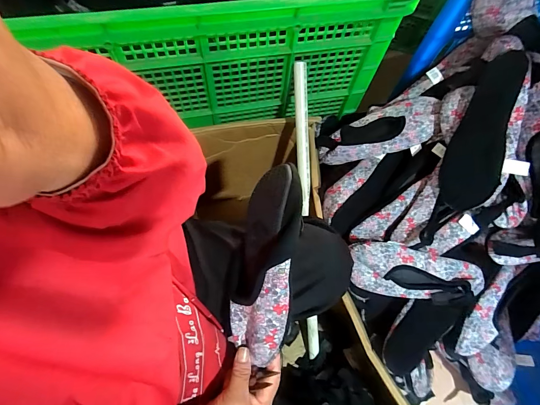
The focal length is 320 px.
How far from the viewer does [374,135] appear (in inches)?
25.83

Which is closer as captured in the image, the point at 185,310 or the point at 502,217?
the point at 185,310

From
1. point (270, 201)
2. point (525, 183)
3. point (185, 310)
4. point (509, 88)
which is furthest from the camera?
point (525, 183)

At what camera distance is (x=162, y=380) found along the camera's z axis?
0.310m

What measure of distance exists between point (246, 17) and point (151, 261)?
0.395m

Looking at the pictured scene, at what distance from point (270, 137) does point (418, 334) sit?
500 millimetres

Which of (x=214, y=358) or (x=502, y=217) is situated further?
(x=502, y=217)

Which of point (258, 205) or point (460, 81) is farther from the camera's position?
point (460, 81)

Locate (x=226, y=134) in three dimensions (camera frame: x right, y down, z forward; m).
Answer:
(-0.095, -0.149, 0.695)

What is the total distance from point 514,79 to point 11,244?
2.243 ft

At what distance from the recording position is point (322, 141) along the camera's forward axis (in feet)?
2.290

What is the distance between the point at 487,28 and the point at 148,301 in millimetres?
705

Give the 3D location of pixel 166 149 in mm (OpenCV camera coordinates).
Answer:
(-59, -30, 181)

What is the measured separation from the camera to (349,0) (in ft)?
1.650

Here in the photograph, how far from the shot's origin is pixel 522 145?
0.567m

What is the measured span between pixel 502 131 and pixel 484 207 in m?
0.129

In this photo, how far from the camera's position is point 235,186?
2.846 ft

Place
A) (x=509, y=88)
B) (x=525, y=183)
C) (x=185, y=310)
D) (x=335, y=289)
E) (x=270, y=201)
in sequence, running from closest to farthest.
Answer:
(x=270, y=201)
(x=185, y=310)
(x=335, y=289)
(x=509, y=88)
(x=525, y=183)

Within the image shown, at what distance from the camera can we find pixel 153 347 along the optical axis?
296 mm

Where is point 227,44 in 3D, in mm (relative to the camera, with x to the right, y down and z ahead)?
(-73, -270, 543)

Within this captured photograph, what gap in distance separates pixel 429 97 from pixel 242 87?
371mm

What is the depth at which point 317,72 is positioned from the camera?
65.3 centimetres

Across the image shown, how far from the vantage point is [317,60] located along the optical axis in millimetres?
622
